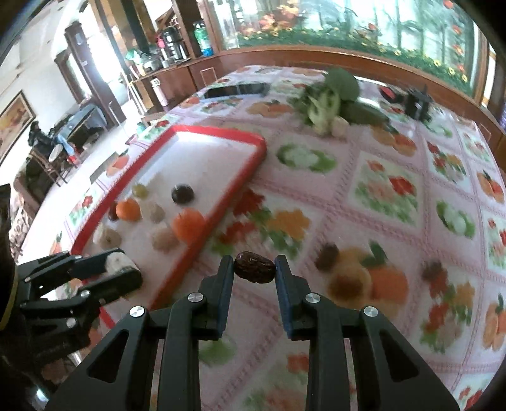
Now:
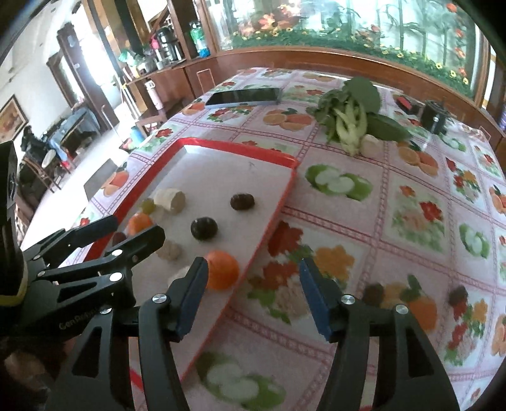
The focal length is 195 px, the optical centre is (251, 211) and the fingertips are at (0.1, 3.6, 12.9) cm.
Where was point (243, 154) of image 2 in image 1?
[222, 137]
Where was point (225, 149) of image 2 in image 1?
[209, 133]
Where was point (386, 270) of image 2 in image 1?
[346, 234]
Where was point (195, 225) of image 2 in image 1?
[175, 190]
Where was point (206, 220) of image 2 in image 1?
[184, 186]
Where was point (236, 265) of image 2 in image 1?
[201, 221]
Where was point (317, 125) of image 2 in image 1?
[294, 113]
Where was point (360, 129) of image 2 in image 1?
[331, 112]
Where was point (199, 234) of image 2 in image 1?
[177, 198]
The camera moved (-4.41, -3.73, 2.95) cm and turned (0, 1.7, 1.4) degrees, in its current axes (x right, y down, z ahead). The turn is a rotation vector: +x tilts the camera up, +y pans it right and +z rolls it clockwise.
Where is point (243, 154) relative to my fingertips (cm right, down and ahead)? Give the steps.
Same point in image 1: (222, 137)
Lens distortion: small
Corrected for the turn = (222, 137) rotated by (0, -1.7, -1.4) degrees = (214, 137)
Disparity in x = 214 - 243 = -29 px
Pixels from centre = 214 - 251 = -37 px
Depth = (focal length * move right - pixels from centre * move ahead) / disparity = (195 * (-4.41) - (-37) * 2.95) / (-29) = (-859.95 - (-109.15)) / (-29) = -750.8 / (-29) = 25.9 cm
Right of the camera ≈ -1.1 cm
Down from the camera ≈ -7.8 cm
From the fingertips = (right, down, depth) - fingertips = (-1.1, -7.8, 25.9) - (0.1, 3.6, 12.9) = (-1.2, -11.4, 13.0) cm
If I closed now, would that point be between the fingertips? no
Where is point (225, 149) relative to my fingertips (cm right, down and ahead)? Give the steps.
Same point in image 1: (209, 133)
Lens distortion: too large to triangulate
Depth by eye ≈ 26.0 cm
Right of the camera ≈ -3.5 cm
Down from the camera ≈ -8.6 cm
From the fingertips = (right, down, depth) - fingertips = (-3.5, -8.6, 26.0) - (0.1, 3.6, 12.9) = (-3.6, -12.2, 13.1) cm
If I closed now, would that point be between the fingertips? no
